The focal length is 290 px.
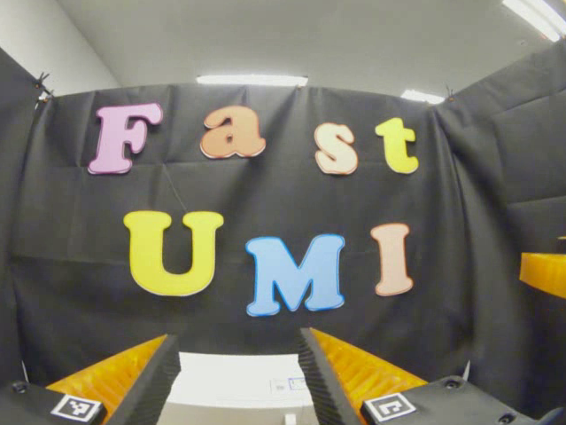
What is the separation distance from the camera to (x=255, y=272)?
98.5 cm

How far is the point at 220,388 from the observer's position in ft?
1.756

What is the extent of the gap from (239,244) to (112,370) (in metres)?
0.905

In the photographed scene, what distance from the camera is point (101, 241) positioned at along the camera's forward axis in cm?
84.9

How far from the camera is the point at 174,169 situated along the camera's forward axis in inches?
39.11

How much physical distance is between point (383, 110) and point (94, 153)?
1305 mm

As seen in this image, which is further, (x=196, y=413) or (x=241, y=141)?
(x=241, y=141)

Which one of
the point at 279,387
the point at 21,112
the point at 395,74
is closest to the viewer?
the point at 279,387

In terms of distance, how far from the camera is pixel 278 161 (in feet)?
3.569

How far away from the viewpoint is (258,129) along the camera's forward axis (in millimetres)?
1091

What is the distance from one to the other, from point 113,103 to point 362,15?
81.75 inches

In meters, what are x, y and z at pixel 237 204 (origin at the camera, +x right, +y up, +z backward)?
(-0.164, 0.033, -1.021)

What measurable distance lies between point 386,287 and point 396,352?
1.086 feet

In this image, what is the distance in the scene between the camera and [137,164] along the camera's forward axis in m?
0.964

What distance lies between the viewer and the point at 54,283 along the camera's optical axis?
2.460ft

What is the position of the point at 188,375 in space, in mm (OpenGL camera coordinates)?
(-222, -478, -583)

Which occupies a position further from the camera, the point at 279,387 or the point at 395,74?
the point at 395,74

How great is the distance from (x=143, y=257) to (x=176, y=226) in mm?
173

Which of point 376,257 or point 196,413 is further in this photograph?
point 376,257

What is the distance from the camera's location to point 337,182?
1110mm

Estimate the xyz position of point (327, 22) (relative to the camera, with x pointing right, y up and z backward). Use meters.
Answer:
(0.459, 1.805, -1.880)

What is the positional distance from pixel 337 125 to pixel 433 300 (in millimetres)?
943

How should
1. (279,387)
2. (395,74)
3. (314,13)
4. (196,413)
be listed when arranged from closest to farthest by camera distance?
(196,413)
(279,387)
(314,13)
(395,74)
